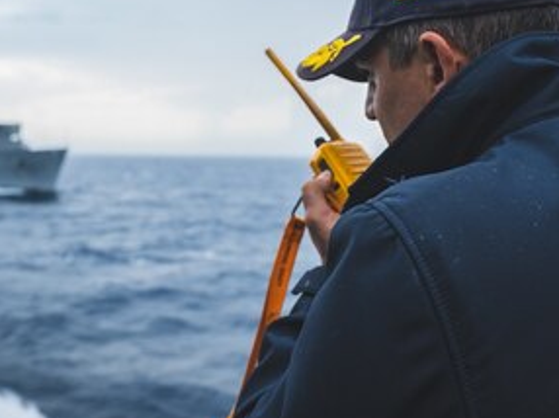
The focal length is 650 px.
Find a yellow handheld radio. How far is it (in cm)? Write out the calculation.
Position in the image: (331, 149)
Endpoints: (272, 49), (344, 204)
Apparent span = sqrt((344 - 272)^2 + (204 - 49)^2) = 171 px
Actual span: about 17.8 cm
Depth = focal length * actual span / apparent span = 650 * 17.8 / 171 = 67.7 cm
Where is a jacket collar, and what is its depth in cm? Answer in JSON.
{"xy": [489, 108], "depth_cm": 50.7}
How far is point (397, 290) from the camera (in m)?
0.45
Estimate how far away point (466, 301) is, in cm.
44.1
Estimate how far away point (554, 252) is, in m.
0.45
